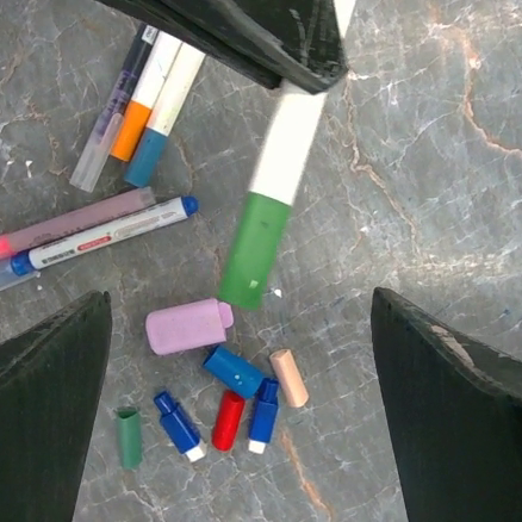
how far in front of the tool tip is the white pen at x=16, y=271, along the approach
7.9cm
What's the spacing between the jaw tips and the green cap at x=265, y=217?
2.8cm
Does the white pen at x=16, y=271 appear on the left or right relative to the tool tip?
left
